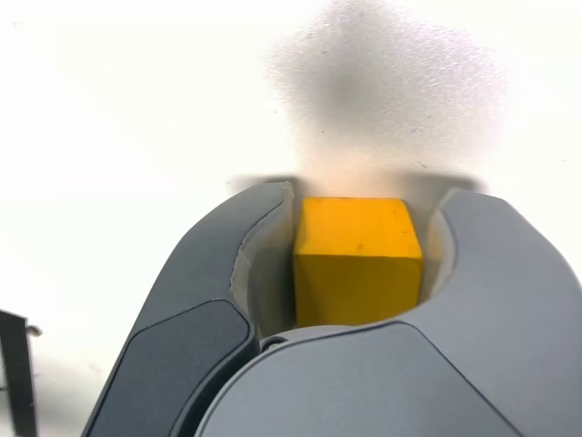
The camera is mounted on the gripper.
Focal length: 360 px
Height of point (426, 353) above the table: 8.9 cm
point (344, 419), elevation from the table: 10.0 cm
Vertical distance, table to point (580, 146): 0.0 cm
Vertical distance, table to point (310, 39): 0.0 cm
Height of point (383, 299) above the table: 4.2 cm
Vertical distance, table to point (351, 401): 9.8 cm
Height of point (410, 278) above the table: 4.1 cm
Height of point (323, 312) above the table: 4.2 cm
